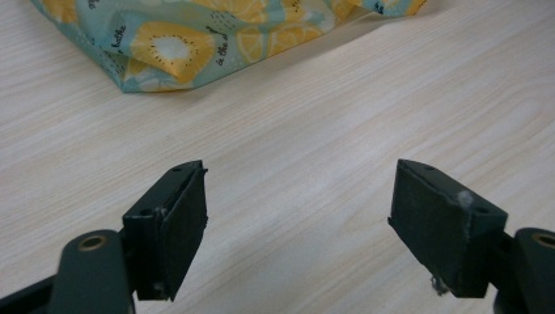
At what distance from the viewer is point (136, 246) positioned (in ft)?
0.215

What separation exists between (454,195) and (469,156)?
0.102 m

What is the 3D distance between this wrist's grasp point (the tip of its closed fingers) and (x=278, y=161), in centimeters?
4.1

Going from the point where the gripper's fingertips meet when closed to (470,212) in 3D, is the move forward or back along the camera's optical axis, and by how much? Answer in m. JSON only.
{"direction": "back", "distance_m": 0.048}

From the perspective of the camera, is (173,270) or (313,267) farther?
(313,267)

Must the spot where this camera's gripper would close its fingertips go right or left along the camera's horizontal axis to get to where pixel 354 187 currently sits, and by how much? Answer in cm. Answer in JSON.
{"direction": "right", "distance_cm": 3.0}

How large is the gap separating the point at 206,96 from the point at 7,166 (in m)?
0.112

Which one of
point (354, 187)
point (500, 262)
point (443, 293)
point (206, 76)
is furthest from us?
point (206, 76)

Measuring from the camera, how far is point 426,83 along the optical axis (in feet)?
0.598

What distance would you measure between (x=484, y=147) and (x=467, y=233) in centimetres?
11.9

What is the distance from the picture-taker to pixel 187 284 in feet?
0.401

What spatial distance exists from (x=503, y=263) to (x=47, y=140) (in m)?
0.208

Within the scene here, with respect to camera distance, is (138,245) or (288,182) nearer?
(138,245)

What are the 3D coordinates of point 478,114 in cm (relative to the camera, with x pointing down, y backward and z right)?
(-2.6, -17.0, 12.1)

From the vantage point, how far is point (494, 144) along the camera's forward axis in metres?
0.158

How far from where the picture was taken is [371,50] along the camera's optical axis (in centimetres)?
19.8

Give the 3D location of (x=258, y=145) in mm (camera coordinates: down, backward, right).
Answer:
(-6, -158, -11)

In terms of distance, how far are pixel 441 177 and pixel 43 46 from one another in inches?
10.22

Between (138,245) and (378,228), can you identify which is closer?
(138,245)

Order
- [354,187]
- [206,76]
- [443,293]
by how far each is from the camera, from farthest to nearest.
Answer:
[206,76] → [354,187] → [443,293]

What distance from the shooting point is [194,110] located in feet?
0.560

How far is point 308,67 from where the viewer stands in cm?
19.0

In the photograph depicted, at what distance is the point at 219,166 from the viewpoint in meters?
0.152

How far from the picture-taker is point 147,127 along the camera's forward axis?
16.4 cm

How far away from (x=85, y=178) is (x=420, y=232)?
157 mm

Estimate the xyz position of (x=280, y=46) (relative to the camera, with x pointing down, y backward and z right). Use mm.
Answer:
(-76, -194, 2)

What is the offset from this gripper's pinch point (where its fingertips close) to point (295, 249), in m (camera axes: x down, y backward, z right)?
(0.035, -0.016, -0.002)
